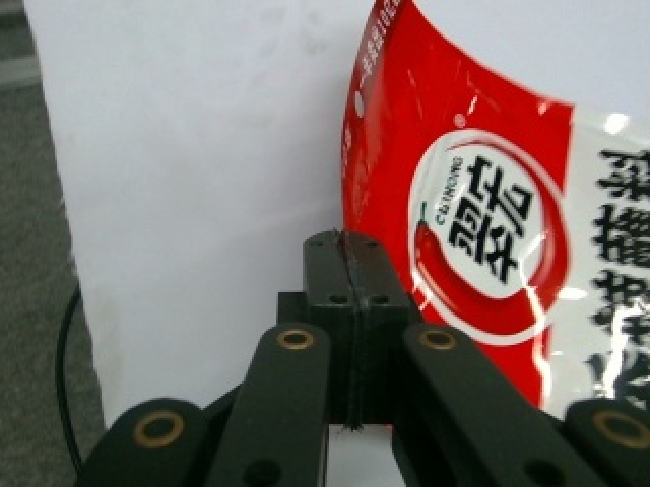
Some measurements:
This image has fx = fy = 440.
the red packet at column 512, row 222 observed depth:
16.1 cm
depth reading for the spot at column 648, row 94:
21.8 cm
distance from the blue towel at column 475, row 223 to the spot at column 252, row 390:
No blue towel in view
